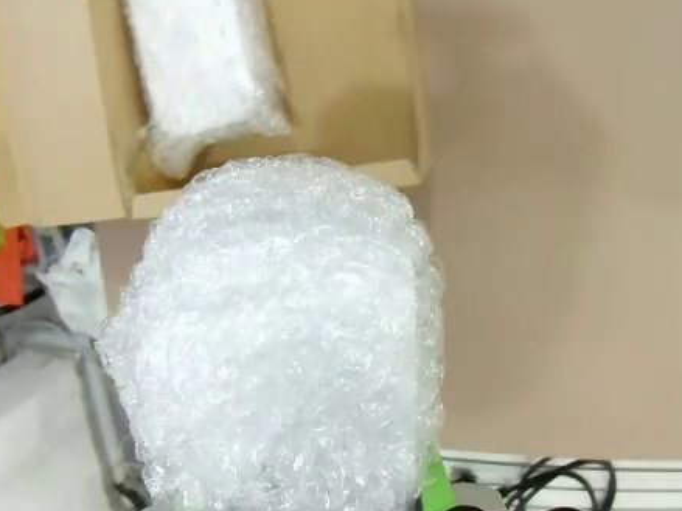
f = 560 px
In camera coordinates, pixel (x=661, y=508) has a depth of 21.5 inches.
Relative to the camera, pixel (x=656, y=347) sits at a depth of 14.6 inches.
From the lens, pixel (x=480, y=187) is about 14.6 inches away.
The range from the camera to pixel (x=373, y=359) is 4.2 inches.
Straight-line distance, pixel (x=494, y=278) to pixel (x=480, y=187): 2.6 inches.
From the viewpoint of this photo, pixel (x=631, y=61) is 12.7 inches away.
The camera sees pixel (x=494, y=278) at a depth of 15.2 inches.
Pixel (x=350, y=79) has a depth from the camera of 14.5 inches.
